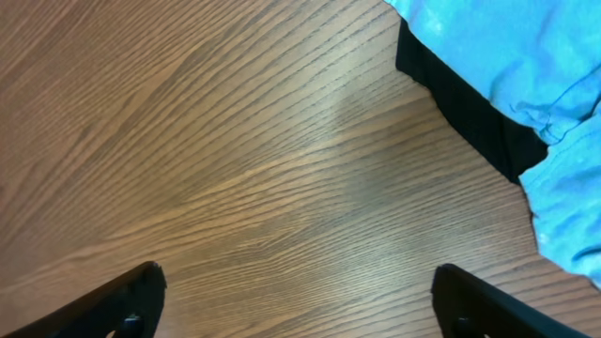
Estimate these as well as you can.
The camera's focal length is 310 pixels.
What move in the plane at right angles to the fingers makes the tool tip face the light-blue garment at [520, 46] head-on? Right: 14.5 cm and up: 6.1 cm.
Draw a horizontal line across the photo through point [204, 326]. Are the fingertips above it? Yes.
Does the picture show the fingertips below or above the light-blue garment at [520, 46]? Below.
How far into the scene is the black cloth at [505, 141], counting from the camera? ~22.1 cm.
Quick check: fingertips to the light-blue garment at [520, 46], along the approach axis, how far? ~14.1 cm.
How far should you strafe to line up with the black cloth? Right: 15.1 cm.
